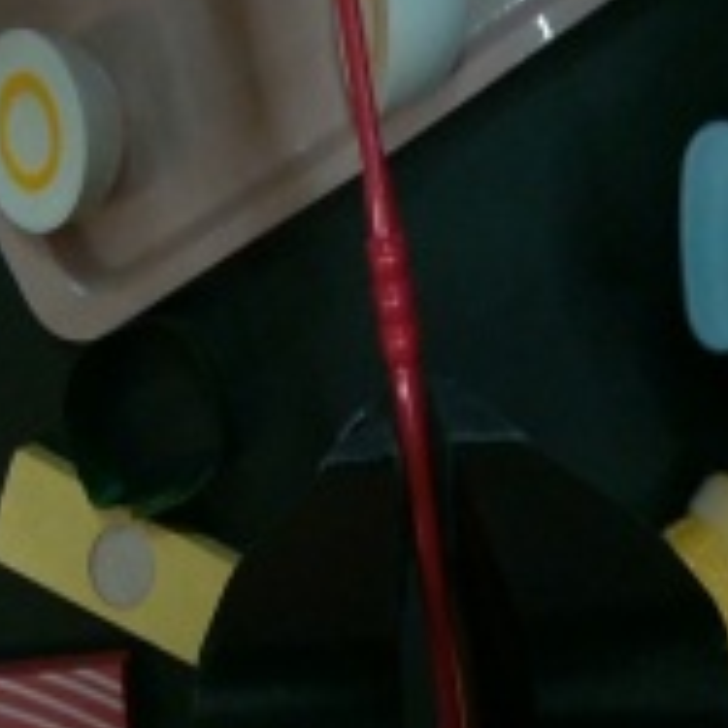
**Pixel (x=109, y=390) or pixel (x=7, y=123): which one is nearer the camera?
Options: pixel (x=109, y=390) | pixel (x=7, y=123)**
pixel (x=7, y=123)

**How far is pixel (x=274, y=157) from where the picture was taken?
Options: 215 mm | 349 mm**
215 mm

**From pixel (x=109, y=390), how far is pixel (x=167, y=2)?
Options: 85 mm | 130 mm | 198 mm | 301 mm**
85 mm

**Could you tell me how far apart pixel (x=458, y=327) and pixel (x=274, y=157) really are?
Options: 45 mm | 64 mm | 32 mm | 23 mm**
64 mm

**Estimate how far from the lens pixel (x=725, y=444) is.
Options: 321 mm | 221 mm | 152 mm**
221 mm

**How much distance separates the camera from pixel (x=458, y=327)?
Options: 578 mm | 221 mm | 358 mm**
221 mm

**From the camera, how far is pixel (x=2, y=468)?
Options: 68 mm | 37 mm | 126 mm | 233 mm**
233 mm

**What is the depth value of pixel (x=167, y=2)?
Options: 213 mm | 51 mm | 104 mm | 436 mm**
213 mm

